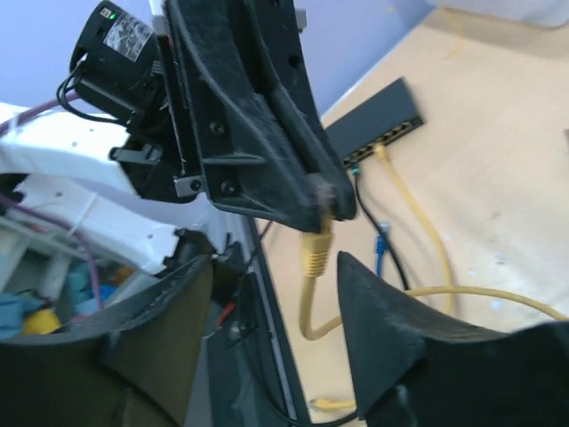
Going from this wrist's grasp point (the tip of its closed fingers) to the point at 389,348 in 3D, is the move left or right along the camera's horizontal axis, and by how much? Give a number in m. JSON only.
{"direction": "right", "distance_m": 0.027}

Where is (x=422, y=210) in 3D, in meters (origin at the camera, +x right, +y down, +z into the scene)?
(0.165, -0.007, 0.423)

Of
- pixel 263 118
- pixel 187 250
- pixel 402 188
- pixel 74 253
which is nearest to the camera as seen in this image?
pixel 263 118

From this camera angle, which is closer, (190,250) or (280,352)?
(280,352)

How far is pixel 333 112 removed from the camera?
672 mm

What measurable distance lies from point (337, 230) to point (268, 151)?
386 millimetres

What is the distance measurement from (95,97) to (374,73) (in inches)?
20.90

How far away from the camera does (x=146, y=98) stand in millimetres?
232

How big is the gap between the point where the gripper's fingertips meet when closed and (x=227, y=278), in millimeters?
427

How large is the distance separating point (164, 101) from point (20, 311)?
5.152 feet

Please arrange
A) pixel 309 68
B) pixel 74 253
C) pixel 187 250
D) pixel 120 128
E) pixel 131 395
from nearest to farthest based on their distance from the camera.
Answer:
1. pixel 131 395
2. pixel 120 128
3. pixel 187 250
4. pixel 309 68
5. pixel 74 253

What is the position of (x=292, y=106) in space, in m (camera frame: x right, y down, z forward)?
(0.002, -0.045, 0.145)

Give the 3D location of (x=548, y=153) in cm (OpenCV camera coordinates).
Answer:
(26.5, -6.3, 35.1)

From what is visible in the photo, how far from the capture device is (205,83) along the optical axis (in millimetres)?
164

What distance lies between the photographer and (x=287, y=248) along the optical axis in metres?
0.564

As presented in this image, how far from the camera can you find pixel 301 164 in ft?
0.450

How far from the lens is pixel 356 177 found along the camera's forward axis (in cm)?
52.4

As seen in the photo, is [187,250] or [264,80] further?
[187,250]

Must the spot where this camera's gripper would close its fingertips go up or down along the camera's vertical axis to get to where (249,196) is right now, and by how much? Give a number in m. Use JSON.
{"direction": "up", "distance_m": 0.029}

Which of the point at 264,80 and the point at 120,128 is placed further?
the point at 120,128

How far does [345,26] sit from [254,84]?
1.920 feet

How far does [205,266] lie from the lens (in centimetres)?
13.7

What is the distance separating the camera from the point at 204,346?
0.582 meters

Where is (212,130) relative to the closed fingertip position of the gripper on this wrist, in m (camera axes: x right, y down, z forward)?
(-0.030, -0.060, 0.019)

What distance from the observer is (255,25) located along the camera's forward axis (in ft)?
0.522

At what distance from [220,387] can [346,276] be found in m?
0.461

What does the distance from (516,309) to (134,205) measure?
0.727m
